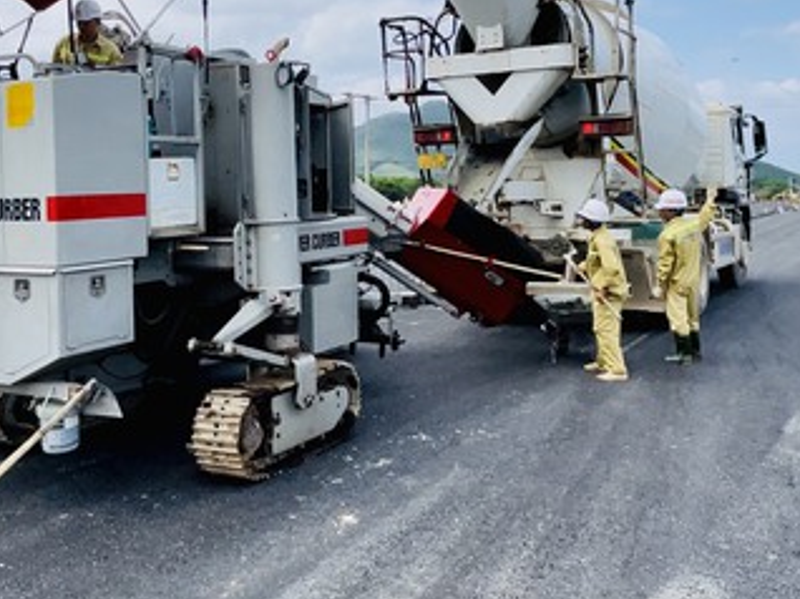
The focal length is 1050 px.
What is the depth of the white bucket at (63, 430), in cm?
528.1
